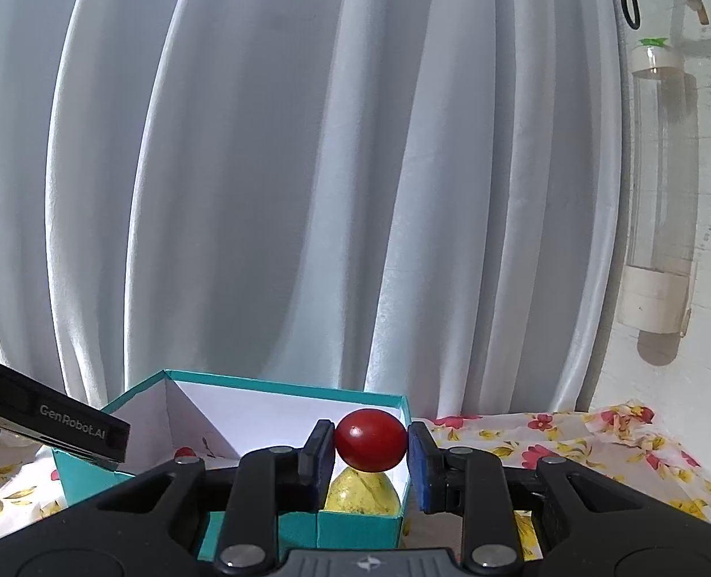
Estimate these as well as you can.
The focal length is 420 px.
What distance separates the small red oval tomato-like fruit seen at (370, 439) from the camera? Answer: 12.9 centimeters.
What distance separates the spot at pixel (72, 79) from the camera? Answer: 40.4 centimeters.
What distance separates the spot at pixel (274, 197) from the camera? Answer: 53.1 centimeters.
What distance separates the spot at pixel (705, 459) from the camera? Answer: 38.8 centimeters.
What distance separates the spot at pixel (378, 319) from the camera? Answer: 58.1 centimeters.
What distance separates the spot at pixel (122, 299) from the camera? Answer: 51.6 centimeters.
